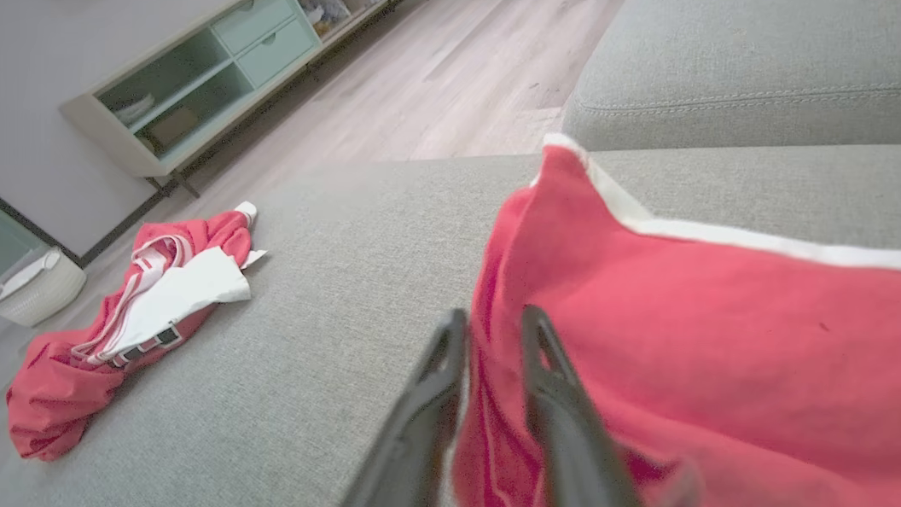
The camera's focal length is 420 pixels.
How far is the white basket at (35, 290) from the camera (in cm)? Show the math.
True size ≈ 19.2 cm
Opposite edges: (22, 270), (52, 315)
Size in the image = √((52 - 22)² + (315 - 270)²) = 54 px
Distance = focal length · true size / size in the image = 420 · 19.2 / 54 = 149.3 cm
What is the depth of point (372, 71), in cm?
208.7
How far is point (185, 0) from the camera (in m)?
1.91
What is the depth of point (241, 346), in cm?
30.9
